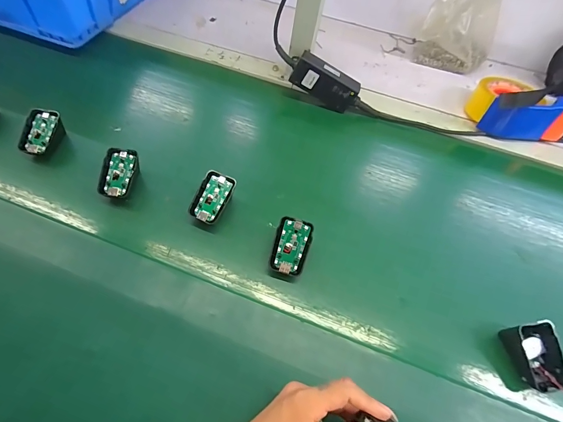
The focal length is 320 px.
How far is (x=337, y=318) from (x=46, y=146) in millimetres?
473

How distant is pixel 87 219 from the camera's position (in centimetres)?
41.2

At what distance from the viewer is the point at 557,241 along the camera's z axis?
49.8 centimetres

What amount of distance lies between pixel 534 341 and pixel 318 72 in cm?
46.6

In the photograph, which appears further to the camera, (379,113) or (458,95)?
(458,95)

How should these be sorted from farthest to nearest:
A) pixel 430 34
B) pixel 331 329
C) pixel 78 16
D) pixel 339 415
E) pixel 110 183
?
pixel 430 34 → pixel 78 16 → pixel 110 183 → pixel 331 329 → pixel 339 415

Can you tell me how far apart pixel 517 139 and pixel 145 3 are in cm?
81.6

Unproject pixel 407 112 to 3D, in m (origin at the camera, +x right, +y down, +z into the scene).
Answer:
(0.231, -0.183, 0.620)

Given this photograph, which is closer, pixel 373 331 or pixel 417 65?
pixel 373 331

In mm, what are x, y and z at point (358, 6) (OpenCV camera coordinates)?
(208, -567, 913)

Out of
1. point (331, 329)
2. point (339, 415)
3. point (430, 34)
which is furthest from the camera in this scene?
point (430, 34)

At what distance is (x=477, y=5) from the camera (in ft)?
2.04

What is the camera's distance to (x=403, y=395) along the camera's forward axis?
13.78 inches

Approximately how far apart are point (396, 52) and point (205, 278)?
637 millimetres

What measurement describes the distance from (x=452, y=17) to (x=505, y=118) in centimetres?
20.9

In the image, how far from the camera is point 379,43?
2.412 feet

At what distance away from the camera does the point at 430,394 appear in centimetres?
35.2

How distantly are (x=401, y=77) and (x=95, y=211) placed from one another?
2.017 ft

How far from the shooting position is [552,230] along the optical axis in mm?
509

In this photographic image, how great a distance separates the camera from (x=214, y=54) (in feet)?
2.06

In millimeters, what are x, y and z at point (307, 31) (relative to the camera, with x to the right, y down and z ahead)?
(39, -292, 528)

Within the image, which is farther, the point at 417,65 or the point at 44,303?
the point at 417,65

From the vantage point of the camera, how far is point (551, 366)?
1.249ft
